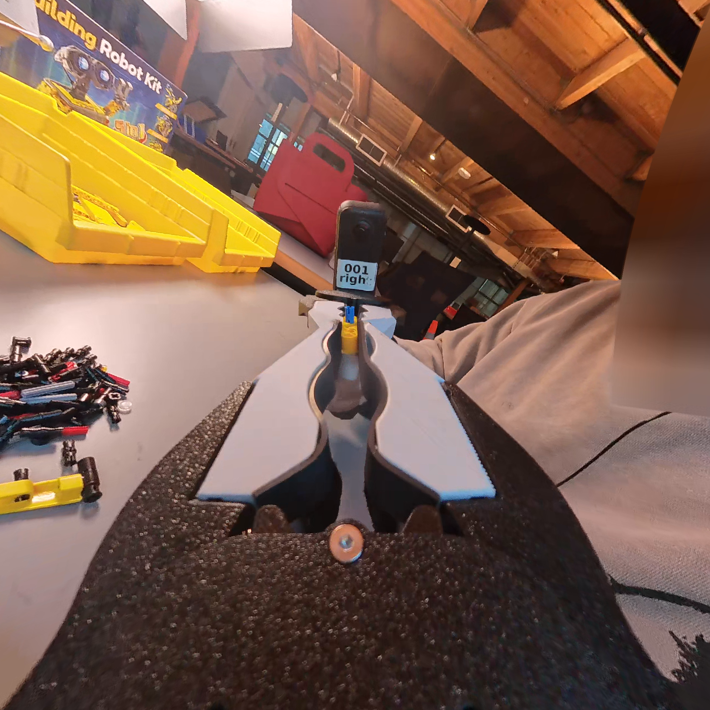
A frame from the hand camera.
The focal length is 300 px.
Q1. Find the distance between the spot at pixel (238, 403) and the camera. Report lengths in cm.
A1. I'd estimate 8.7 centimeters.

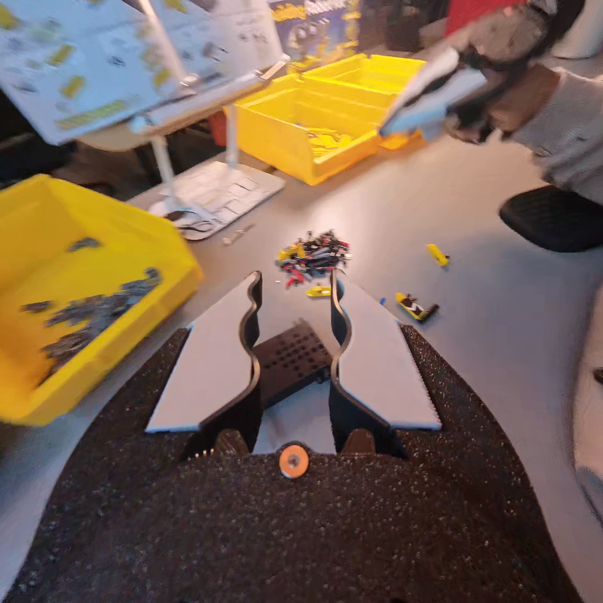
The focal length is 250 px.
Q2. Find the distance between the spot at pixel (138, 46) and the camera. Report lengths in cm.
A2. I'd estimate 27.9 centimeters.

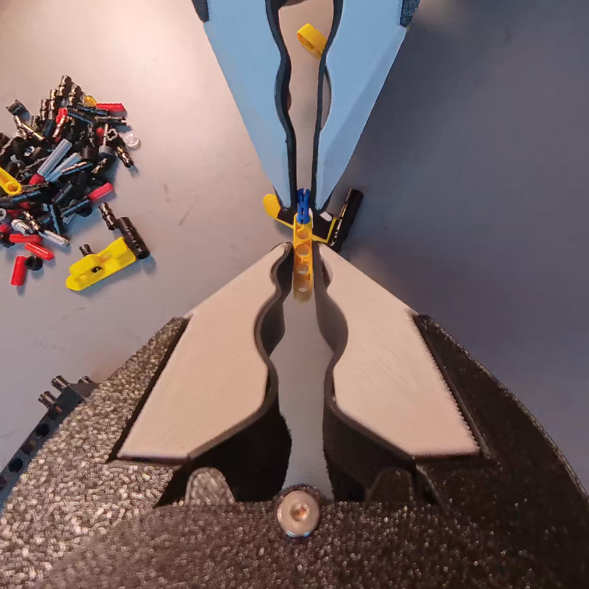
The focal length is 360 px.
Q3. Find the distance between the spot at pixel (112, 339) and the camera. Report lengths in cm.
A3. I'd estimate 18.6 centimeters.

